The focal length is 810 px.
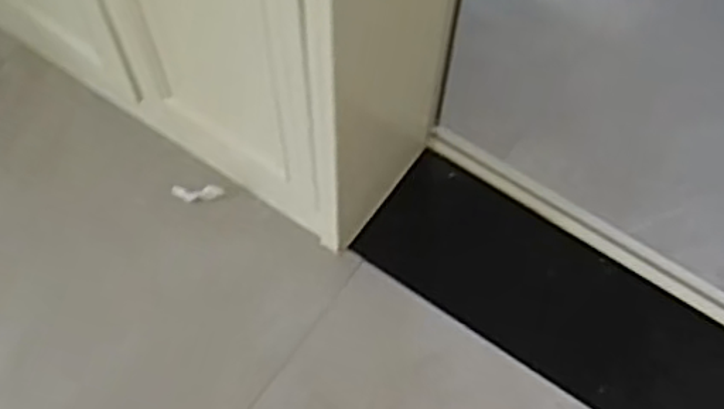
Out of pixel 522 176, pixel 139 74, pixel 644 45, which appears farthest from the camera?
pixel 644 45

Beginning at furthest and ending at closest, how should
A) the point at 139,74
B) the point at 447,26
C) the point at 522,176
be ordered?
1. the point at 522,176
2. the point at 139,74
3. the point at 447,26

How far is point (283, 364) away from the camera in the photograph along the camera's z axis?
4.203ft

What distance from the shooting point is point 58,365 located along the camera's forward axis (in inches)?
50.21

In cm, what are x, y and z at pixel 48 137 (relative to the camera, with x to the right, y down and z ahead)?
(-56.1, -11.9, 144.7)

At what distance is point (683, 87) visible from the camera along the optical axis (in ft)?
4.665

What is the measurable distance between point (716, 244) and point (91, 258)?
1.055 metres

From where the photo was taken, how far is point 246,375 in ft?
4.184

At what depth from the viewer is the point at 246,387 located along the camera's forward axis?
1.268 metres

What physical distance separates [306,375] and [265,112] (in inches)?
16.74

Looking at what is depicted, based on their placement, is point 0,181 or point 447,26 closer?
point 447,26

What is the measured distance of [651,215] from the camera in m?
1.385

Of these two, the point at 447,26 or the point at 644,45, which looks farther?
the point at 644,45

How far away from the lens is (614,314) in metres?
1.339

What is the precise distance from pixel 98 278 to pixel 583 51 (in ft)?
3.269

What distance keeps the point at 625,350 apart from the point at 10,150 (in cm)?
110.9

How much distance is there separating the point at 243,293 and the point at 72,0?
540mm

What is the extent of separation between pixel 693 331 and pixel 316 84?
0.784 m

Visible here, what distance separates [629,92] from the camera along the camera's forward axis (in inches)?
55.92

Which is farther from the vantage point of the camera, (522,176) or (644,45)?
(644,45)

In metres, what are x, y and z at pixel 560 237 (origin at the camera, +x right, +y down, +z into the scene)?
(0.335, 0.055, 1.377)

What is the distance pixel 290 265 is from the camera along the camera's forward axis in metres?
1.346

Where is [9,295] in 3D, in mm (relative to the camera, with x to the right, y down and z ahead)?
(-568, 146, 1304)
